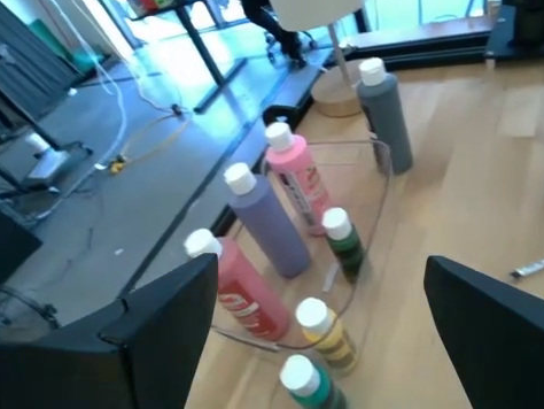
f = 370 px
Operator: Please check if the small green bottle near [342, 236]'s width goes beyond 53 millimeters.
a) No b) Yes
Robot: a
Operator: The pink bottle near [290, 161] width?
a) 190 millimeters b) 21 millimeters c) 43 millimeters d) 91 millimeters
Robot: c
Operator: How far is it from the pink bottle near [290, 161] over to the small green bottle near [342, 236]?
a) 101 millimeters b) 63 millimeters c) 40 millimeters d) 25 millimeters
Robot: a
